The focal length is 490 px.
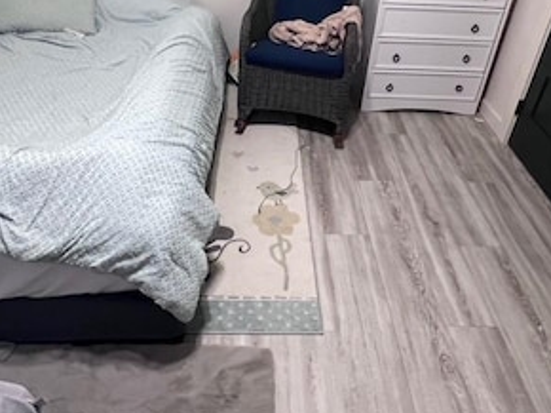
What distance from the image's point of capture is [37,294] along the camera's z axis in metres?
1.44

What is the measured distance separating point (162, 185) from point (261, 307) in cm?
59

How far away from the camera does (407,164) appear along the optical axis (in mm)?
2461

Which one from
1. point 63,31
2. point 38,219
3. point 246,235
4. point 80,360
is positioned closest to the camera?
point 38,219

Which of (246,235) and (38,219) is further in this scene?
(246,235)

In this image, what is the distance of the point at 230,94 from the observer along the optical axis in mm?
2840

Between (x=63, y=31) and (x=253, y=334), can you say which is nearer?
(x=253, y=334)

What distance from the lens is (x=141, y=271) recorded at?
1364 mm

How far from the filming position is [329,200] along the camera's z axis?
7.22 feet

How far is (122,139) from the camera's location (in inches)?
56.2

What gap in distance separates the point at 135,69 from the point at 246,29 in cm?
61

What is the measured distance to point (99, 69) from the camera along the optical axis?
207 centimetres

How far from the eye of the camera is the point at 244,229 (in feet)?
6.63

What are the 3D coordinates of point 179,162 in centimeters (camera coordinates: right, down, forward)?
(-29, -14, 149)

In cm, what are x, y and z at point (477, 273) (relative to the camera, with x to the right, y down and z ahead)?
(77, 24, 193)

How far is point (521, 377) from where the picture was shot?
5.30 feet

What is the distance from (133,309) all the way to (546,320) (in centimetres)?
139

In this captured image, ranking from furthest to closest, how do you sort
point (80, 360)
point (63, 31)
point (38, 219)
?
point (63, 31), point (80, 360), point (38, 219)

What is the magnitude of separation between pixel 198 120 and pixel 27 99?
687 mm

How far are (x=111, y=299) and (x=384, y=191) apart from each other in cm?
132

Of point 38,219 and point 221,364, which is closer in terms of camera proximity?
point 38,219

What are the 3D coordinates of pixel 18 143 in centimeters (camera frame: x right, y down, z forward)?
(-84, -21, 158)

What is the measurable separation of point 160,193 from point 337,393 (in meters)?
0.79
